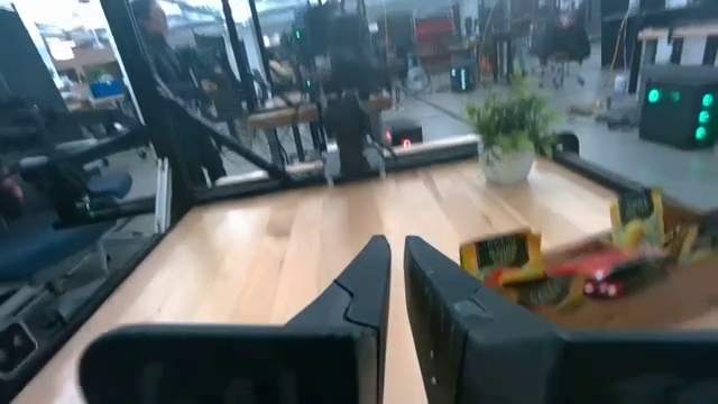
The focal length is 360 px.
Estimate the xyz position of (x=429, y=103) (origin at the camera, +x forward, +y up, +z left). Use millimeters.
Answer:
(4094, 1078, -797)

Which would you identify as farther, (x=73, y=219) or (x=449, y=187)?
(x=73, y=219)

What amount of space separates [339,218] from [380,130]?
24.0 cm

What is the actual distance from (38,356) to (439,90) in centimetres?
419.9

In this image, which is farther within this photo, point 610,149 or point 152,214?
point 610,149

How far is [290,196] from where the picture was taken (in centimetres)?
72.2

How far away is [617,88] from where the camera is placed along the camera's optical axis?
3.840 m

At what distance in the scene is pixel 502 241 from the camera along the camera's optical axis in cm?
29.0

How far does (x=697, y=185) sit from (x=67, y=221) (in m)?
3.039

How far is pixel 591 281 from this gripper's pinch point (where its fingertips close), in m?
0.224

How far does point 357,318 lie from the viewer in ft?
0.208

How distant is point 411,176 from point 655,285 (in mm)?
478

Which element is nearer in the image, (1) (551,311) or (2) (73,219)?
(1) (551,311)

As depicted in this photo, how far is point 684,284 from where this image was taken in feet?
0.921

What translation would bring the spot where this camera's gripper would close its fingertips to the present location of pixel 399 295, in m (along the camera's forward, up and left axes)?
(0.276, -0.083, -0.034)

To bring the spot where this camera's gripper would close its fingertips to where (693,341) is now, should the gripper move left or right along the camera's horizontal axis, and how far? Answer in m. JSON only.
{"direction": "right", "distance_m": 0.023}

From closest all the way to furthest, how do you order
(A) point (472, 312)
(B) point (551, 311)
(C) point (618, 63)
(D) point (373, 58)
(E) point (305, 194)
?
(A) point (472, 312), (B) point (551, 311), (D) point (373, 58), (E) point (305, 194), (C) point (618, 63)

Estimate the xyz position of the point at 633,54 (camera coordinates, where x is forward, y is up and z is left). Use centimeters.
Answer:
(353.7, 142.3, -269.5)

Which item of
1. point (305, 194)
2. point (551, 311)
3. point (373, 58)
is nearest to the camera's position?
point (551, 311)

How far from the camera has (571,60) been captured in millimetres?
4039

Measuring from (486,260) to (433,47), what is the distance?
4.158 m

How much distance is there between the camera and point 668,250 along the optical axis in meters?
0.284

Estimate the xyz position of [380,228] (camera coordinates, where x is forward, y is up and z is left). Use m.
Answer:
(0.537, -0.042, -0.033)

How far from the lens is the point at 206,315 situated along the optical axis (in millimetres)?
403

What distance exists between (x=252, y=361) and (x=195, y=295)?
1.512 ft

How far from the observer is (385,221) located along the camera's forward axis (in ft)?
1.821

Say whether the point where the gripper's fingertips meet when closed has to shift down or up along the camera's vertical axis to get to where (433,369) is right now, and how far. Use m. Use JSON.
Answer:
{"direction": "down", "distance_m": 0.017}
